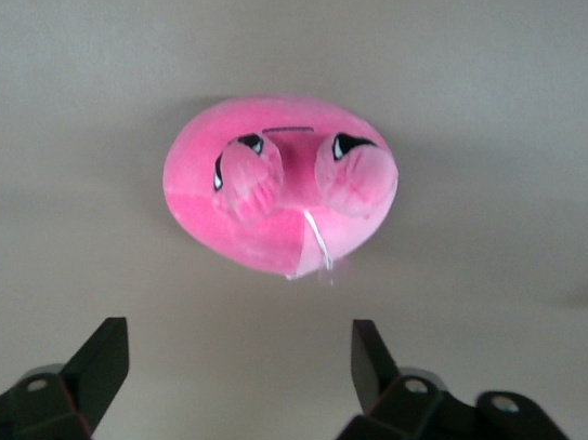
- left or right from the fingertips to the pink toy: Right.
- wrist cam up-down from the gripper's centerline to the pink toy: Up: 6 centimeters.
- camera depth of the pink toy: 24 centimeters.
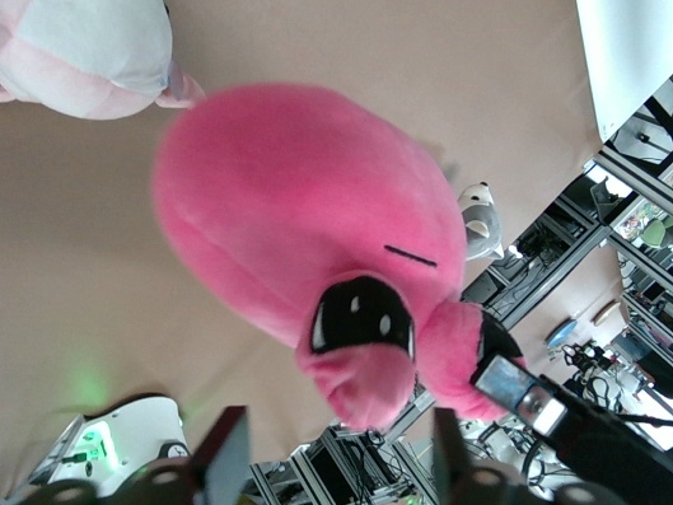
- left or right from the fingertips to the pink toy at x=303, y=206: Left.
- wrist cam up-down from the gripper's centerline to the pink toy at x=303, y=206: Up: 8 centimeters.
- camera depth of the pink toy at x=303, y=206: 30 centimeters.
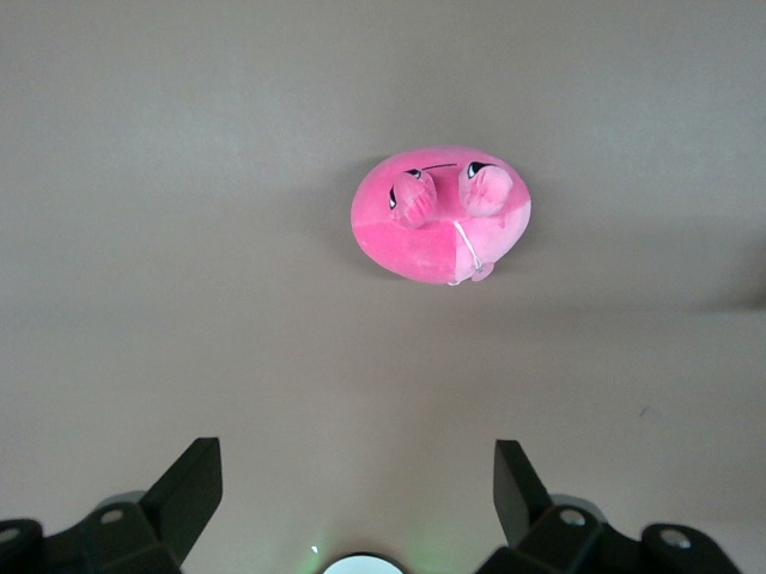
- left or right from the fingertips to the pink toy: Right.
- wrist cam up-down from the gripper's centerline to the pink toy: Up: 11 centimeters.
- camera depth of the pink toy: 43 centimeters.
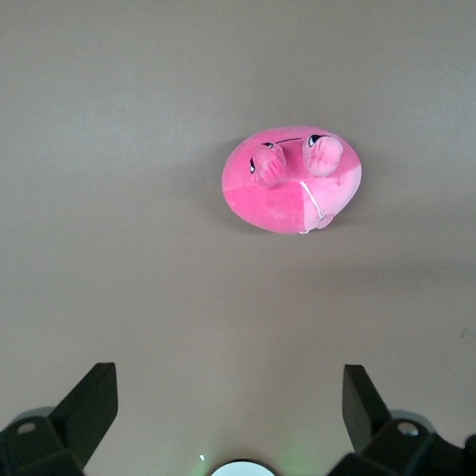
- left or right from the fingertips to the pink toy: Right.
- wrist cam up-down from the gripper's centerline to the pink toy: Up: 11 centimeters.
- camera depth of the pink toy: 47 centimeters.
